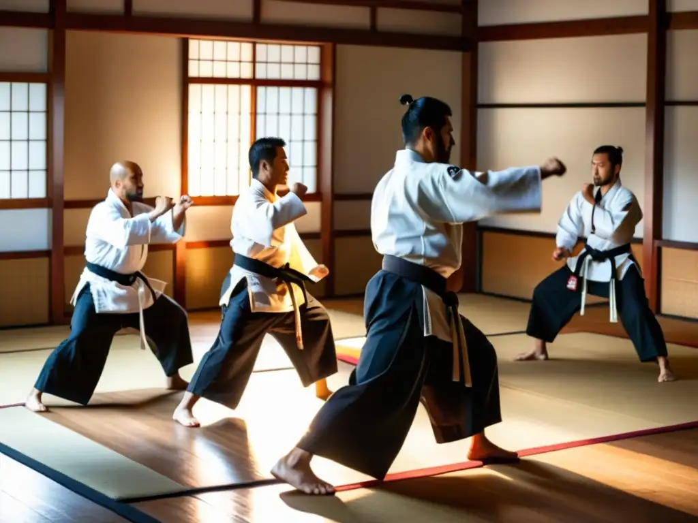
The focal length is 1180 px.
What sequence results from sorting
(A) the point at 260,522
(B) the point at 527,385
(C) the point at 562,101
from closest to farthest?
(A) the point at 260,522 → (B) the point at 527,385 → (C) the point at 562,101

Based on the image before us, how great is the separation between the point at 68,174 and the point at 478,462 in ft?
13.7

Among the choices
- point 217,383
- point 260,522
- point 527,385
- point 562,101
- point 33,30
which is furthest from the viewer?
point 562,101

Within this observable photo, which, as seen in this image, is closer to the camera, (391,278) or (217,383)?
(391,278)

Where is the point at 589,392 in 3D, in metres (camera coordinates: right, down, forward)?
(1.13, 0.62, 5.54)

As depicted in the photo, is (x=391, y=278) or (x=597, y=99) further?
(x=597, y=99)

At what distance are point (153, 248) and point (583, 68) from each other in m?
3.31

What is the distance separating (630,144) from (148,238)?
4.27 metres

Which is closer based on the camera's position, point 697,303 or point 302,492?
point 302,492

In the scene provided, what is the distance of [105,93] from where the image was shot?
7.63m

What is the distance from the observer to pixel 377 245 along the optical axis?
3988mm

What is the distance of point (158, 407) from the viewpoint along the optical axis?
17.1 ft

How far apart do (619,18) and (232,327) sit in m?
4.49

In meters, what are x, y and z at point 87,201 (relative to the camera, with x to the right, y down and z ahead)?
(-1.69, -0.39, 7.62)

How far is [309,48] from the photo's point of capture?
339 inches

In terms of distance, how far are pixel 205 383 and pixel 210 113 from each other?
3.71 meters

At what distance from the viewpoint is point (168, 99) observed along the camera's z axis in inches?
312

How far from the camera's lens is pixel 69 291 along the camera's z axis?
7.57 meters

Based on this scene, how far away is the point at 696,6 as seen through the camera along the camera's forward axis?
25.0 feet

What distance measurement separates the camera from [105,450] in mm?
4445

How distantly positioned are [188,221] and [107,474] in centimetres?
416

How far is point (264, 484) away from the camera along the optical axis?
3975 millimetres

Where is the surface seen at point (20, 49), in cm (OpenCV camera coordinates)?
(-202, -131, 725)
